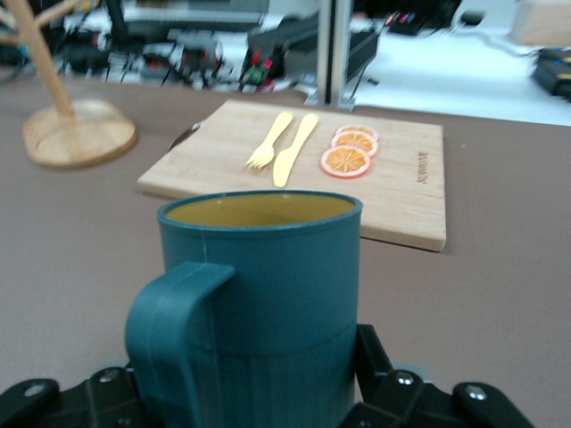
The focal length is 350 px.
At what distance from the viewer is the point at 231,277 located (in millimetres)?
99

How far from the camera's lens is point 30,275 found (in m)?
0.305

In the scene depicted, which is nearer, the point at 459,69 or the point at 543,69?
the point at 543,69

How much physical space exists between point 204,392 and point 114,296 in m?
0.213

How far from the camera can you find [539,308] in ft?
0.885

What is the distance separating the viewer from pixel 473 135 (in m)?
0.492

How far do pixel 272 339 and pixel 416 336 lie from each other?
18.6 centimetres

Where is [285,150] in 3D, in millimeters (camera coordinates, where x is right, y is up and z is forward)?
(-3, 83, 423)

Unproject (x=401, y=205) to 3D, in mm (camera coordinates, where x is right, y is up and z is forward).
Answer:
(113, 13, 347)

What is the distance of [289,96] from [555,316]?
0.472 meters

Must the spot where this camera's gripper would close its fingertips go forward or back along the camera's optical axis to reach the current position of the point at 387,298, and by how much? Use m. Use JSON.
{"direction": "forward", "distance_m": 0.116}

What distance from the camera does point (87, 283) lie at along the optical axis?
0.296 metres

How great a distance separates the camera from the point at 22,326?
0.265 m

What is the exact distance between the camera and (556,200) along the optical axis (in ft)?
1.230

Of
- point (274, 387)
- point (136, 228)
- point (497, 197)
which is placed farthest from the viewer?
point (497, 197)

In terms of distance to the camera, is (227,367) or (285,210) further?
(285,210)

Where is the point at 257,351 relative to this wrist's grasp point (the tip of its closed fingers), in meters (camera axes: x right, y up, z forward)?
(0.001, 0.022, -0.059)

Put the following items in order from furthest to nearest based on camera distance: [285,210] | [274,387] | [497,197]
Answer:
[497,197] > [285,210] > [274,387]

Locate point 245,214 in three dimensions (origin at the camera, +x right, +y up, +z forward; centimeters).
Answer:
(-1.9, 0.2, 15.4)

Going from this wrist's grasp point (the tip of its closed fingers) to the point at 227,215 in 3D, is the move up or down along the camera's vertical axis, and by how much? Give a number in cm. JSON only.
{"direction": "up", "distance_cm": 6.3}

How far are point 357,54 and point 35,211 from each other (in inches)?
23.75

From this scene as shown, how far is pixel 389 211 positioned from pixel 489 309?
120 mm

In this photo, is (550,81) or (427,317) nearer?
(427,317)

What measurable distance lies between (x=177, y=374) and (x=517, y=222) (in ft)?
1.222

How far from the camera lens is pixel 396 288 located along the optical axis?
0.287 m

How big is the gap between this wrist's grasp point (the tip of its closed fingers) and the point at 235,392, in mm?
57

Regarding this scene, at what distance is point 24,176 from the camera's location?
1.406 ft
